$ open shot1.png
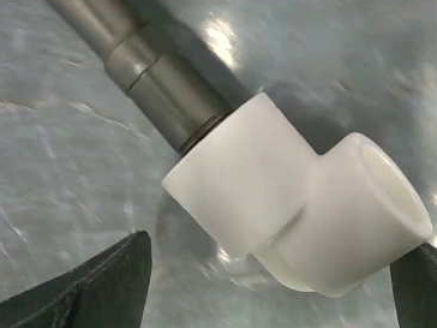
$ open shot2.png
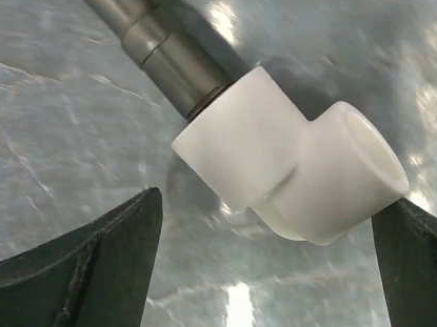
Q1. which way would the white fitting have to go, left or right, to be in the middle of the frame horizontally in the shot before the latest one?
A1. left

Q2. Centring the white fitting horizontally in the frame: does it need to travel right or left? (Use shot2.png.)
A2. left

